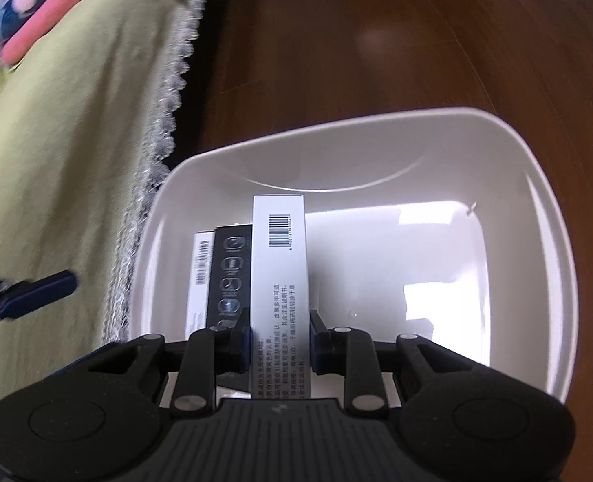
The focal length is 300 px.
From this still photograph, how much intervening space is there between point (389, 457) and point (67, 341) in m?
0.385

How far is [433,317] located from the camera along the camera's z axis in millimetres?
240

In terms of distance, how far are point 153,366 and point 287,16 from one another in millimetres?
903

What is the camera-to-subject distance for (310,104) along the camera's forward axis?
0.548 metres

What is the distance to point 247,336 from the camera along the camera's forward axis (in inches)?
4.11

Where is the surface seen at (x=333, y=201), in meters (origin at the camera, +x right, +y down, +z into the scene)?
(0.035, -0.037, 0.284)

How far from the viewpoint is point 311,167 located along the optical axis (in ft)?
0.788

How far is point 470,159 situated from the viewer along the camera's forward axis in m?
0.194

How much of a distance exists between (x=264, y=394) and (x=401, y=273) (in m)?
0.191

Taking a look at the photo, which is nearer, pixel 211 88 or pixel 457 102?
pixel 457 102

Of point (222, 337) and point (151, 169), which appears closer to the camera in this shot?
point (222, 337)

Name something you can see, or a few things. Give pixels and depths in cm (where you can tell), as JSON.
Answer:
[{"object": "white medicine box", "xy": [278, 273], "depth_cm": 12.1}, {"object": "white tub", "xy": [547, 193]}, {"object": "white carton", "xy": [200, 278], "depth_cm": 22.4}, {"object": "black box", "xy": [230, 273], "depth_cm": 21.1}, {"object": "wooden floor", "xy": [408, 42], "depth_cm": 51.7}]

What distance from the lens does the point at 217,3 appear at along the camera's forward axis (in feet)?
2.687

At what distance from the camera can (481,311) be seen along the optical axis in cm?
22.2

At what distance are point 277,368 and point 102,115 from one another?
1.426ft

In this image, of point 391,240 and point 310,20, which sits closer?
point 391,240

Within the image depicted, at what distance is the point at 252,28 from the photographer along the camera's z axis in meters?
0.722

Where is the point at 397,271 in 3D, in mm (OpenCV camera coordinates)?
(90, 27, 262)
